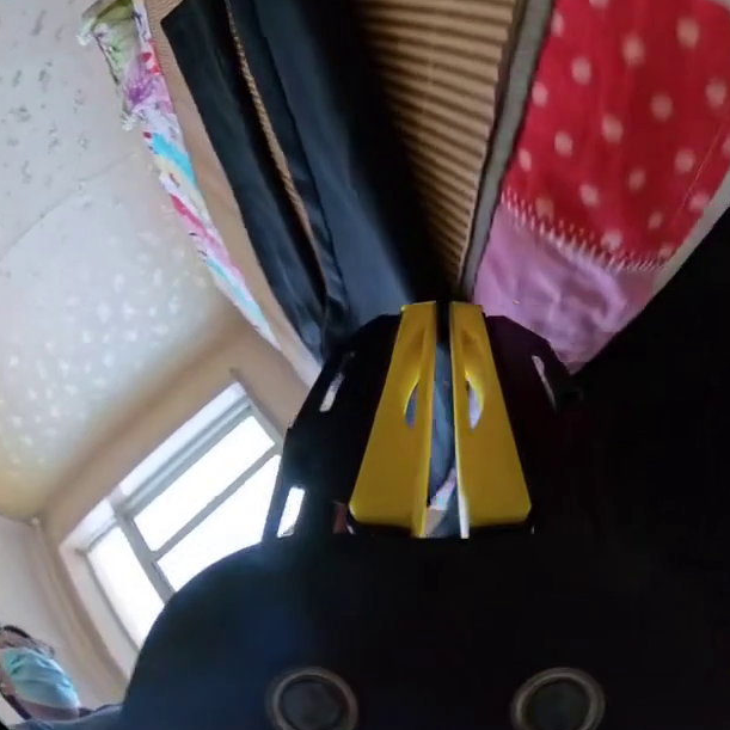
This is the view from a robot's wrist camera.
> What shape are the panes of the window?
Rectangular.
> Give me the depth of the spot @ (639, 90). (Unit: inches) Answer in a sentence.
The distance between the lens and the spot @ (639, 90) is 2.0 inches.
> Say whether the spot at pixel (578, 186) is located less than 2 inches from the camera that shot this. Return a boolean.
False
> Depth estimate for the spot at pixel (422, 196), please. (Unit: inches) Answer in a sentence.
The spot at pixel (422, 196) lies at roughly 6.2 inches from the camera.
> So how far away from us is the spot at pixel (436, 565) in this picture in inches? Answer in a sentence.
The depth at the spot at pixel (436, 565) is 1.9 inches.
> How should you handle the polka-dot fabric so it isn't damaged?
Grip it gently, without tugging.
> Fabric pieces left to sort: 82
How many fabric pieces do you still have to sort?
I still have 82 fabric pieces to sort.
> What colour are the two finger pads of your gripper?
They are yellow.
